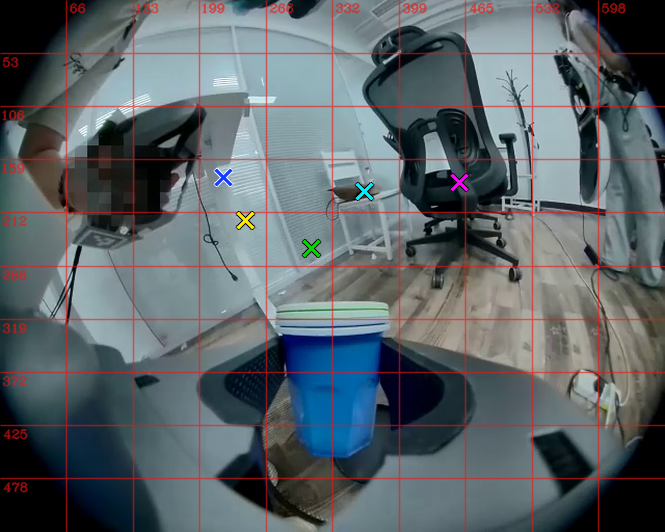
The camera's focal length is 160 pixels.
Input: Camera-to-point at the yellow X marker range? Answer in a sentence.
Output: From the lens, the point at the yellow X marker is about 89.0 centimetres away.
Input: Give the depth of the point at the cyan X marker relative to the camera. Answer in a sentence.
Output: The distance from the camera to the point at the cyan X marker is 90.6 centimetres.
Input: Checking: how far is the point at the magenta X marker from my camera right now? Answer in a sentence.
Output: The point at the magenta X marker has a depth from the camera of 42.8 centimetres.
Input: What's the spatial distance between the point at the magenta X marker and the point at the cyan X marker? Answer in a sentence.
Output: The direct distance between the point at the magenta X marker and the point at the cyan X marker works out to 56.2 centimetres.
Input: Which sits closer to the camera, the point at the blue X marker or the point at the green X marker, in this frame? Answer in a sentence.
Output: The point at the blue X marker and the point at the green X marker differ in depth, and the closer of them is the point at the blue X marker.
